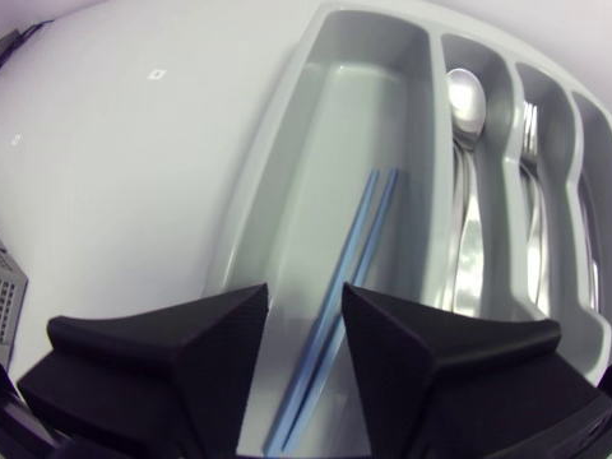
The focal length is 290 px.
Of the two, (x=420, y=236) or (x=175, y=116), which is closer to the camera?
(x=420, y=236)

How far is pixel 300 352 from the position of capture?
0.459 ft

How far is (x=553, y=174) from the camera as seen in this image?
0.16 metres

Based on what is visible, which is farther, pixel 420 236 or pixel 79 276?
pixel 79 276

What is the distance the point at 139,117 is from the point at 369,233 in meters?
0.21

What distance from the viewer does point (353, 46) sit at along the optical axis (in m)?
0.20

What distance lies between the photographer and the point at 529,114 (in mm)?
178

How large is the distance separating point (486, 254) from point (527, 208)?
0.06m

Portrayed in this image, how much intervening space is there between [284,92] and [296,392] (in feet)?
0.50

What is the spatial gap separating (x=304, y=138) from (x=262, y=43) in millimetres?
144

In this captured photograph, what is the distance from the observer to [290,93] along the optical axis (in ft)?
0.45

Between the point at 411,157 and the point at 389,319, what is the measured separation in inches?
5.04

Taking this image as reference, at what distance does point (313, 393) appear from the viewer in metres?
0.13

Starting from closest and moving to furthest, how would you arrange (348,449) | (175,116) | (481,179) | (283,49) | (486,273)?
(348,449), (486,273), (481,179), (175,116), (283,49)

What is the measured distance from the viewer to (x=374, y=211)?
0.17 metres

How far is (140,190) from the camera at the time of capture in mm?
180

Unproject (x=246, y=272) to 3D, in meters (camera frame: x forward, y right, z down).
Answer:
(0.125, -0.026, 0.019)

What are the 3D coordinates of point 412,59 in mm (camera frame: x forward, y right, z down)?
(185, 82, -130)

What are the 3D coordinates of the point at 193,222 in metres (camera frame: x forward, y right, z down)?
(0.170, -0.070, -0.004)

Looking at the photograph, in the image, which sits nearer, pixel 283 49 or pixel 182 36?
pixel 283 49

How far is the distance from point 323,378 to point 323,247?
7.1 centimetres

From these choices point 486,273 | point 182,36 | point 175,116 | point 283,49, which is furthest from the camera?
point 182,36

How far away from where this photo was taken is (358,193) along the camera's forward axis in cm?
17.3
